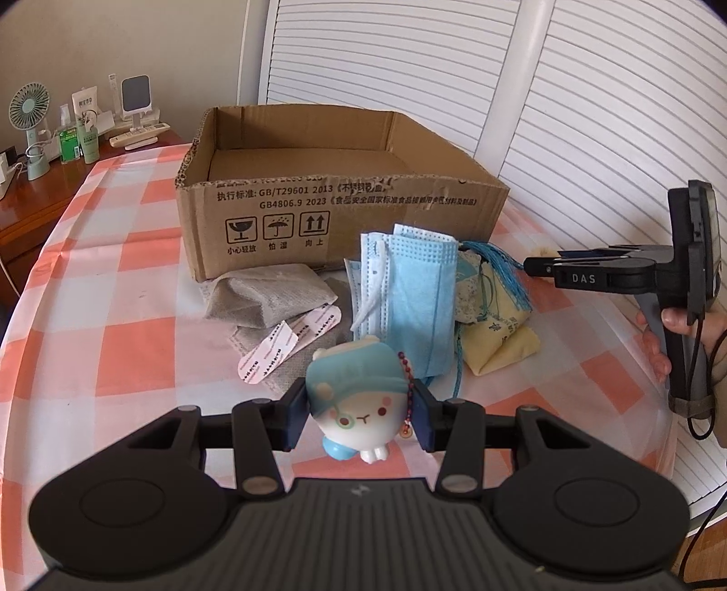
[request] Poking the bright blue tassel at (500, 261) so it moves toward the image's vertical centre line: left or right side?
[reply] Right.
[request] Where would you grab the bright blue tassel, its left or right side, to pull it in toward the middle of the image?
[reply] Left.
